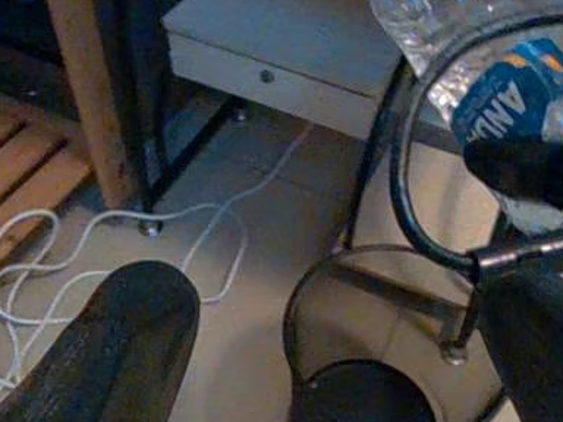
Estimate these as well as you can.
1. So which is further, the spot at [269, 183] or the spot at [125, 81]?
spot at [269, 183]
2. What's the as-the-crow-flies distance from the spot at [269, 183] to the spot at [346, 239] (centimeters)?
22.9
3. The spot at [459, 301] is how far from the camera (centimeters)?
85.2
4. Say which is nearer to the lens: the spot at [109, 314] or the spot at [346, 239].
spot at [109, 314]
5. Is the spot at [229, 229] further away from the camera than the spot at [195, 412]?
yes
